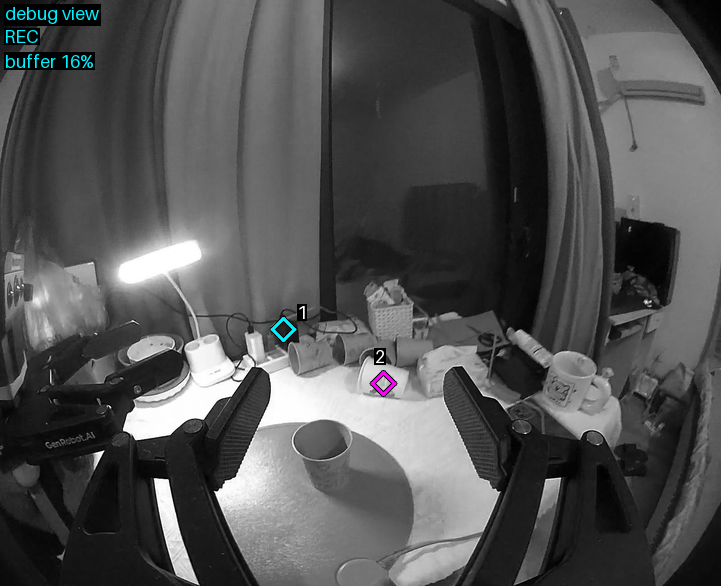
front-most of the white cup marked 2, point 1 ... white cup marked 2
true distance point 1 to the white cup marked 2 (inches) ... 10.7
